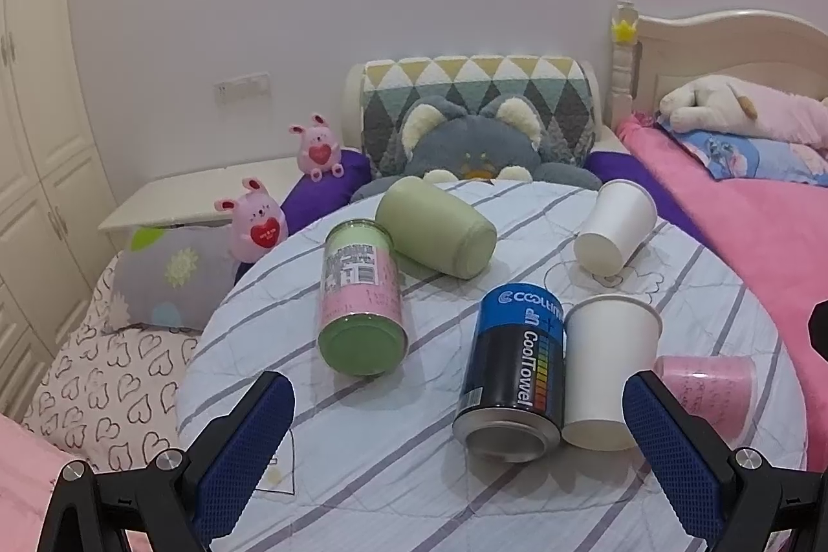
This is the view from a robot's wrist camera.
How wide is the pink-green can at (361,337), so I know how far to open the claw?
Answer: A gripper closing on the pink-green can at (361,337) needs an opening of about 6.0 cm.
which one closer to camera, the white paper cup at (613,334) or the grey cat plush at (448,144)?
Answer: In this photo, of the white paper cup at (613,334) and the grey cat plush at (448,144), the one closer to the camera is the white paper cup.
